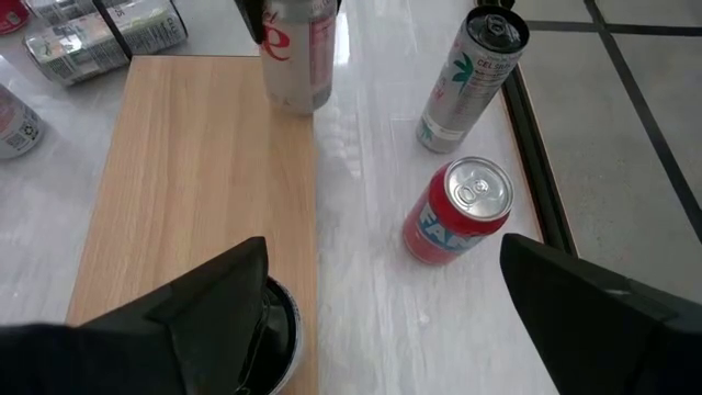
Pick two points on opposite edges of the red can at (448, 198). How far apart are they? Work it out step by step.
Physical size ≈ 6.1 cm
Endpoints: (433, 176), (477, 241)
Size in the image = √((477 − 433)² + (241 − 176)²) = 78 px
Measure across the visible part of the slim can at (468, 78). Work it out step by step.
Physical size ≈ 5.3 cm
Endpoints: (444, 67), (495, 92)
Size in the image = √((495 − 444)² + (92 − 67)²) = 57 px
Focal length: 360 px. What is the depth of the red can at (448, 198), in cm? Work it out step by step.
Depth = focal length × physical size / size in the image = 360 × 6.1 / 78 = 28.2 cm
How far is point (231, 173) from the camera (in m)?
0.34
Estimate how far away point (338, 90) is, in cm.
45.1
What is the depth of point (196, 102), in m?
0.37
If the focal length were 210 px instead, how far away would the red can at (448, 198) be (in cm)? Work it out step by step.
Depth = focal length × physical size / size in the image = 210 × 6.1 / 78 = 16.4 cm
